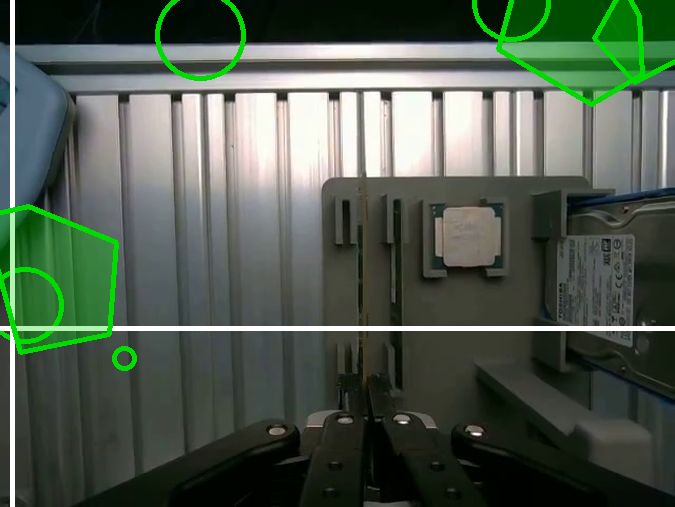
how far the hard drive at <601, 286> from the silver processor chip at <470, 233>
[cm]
8.9 cm
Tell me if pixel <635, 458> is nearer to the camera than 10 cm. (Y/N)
N
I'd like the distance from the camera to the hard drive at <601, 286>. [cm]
24.6 cm
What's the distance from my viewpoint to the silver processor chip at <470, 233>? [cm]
30.0 cm
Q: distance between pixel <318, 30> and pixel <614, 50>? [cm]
90.8 cm
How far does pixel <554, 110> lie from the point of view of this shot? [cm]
32.1 cm
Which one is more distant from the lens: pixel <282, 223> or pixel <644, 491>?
pixel <282, 223>
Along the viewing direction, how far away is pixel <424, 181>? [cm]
31.4 cm
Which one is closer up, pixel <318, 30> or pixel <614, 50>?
pixel <614, 50>
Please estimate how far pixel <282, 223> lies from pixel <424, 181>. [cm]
11.3 cm
